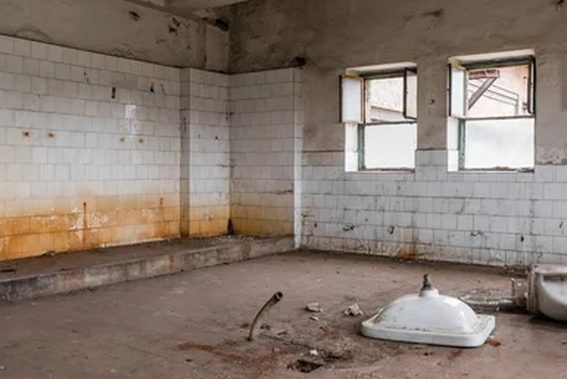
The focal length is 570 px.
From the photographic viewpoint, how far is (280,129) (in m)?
7.39

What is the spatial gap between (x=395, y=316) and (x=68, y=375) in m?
1.91

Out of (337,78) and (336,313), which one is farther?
(337,78)

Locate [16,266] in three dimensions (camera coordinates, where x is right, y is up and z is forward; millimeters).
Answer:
(-2379, -682, 5182)

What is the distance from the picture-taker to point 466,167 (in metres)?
6.41

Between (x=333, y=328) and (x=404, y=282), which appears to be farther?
(x=404, y=282)

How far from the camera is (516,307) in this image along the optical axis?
4.21 meters

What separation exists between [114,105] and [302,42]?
8.18 feet

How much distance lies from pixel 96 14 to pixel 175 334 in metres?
4.15

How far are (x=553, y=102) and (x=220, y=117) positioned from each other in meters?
4.09

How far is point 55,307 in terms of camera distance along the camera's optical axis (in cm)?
442

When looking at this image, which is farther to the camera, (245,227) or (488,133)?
(245,227)

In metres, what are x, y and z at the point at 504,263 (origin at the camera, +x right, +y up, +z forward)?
(2.31, -0.77, 5.97)

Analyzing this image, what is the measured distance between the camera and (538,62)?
18.6 ft

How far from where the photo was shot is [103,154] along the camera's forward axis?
640 centimetres

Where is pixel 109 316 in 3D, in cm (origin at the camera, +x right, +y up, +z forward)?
(-124, -91, 416)

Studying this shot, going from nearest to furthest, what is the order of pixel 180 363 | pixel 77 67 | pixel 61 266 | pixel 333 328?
pixel 180 363 → pixel 333 328 → pixel 61 266 → pixel 77 67

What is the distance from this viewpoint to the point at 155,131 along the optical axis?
6.98 m

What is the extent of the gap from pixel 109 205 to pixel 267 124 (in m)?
2.27

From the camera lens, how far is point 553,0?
5.58 meters

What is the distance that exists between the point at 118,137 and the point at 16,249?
5.39 ft

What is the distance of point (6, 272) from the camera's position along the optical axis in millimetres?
4905

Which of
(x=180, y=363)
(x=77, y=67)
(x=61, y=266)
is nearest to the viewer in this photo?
(x=180, y=363)
